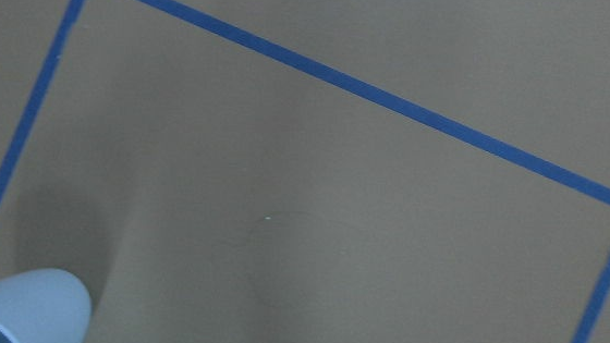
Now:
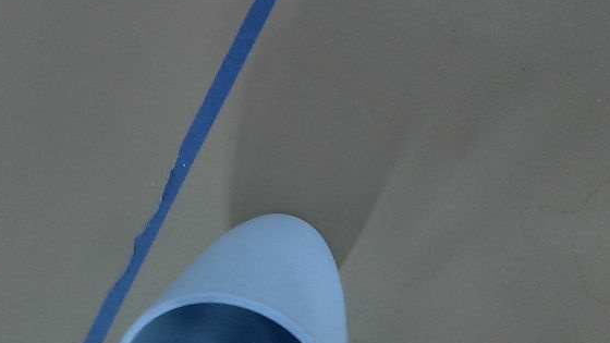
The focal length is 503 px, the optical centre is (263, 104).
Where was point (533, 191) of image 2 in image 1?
[215, 234]
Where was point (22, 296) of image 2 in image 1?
out of view
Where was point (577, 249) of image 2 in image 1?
[246, 269]
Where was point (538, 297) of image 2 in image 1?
[229, 305]
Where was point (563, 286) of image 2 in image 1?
[242, 295]
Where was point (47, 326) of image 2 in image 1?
out of view
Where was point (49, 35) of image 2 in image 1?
out of view
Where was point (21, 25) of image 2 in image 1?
out of view
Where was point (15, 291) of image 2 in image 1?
out of view
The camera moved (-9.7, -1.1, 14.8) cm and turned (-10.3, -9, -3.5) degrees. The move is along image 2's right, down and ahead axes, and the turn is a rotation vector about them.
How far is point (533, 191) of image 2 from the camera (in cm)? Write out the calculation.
Match in image 1: (215, 234)
Lens distortion: small
Without the rotation = (215, 234) rotated by (10.3, 9, 3.5) degrees = (290, 140)
Shift in x = 290 − 533 = -243 px
Pixels from centre = 290 − 263 = 27 px
Depth = (focal length × move right − pixels from centre × move ahead) ÷ shift = (503 × (-9.7) − 27 × 14.8) ÷ (-243) = (-4879.1 − 399.6) ÷ (-243) = -5278.7 ÷ (-243) = 21.7 cm
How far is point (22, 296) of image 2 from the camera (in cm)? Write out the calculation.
Match in image 1: out of view, so can't triangulate
Estimated depth ≈ 28.6 cm
